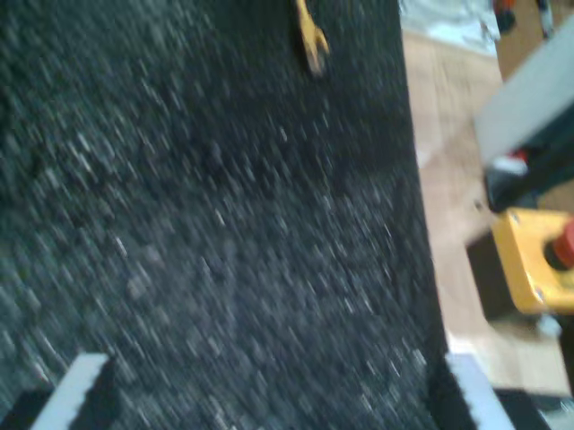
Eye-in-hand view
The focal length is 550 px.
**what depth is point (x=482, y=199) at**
approx. 48.3 cm

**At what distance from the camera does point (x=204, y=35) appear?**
approx. 38.2 cm

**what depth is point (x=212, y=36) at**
approx. 38.3 cm

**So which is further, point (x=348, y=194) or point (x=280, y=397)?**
point (x=348, y=194)

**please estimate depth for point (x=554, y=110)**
approx. 44.0 cm

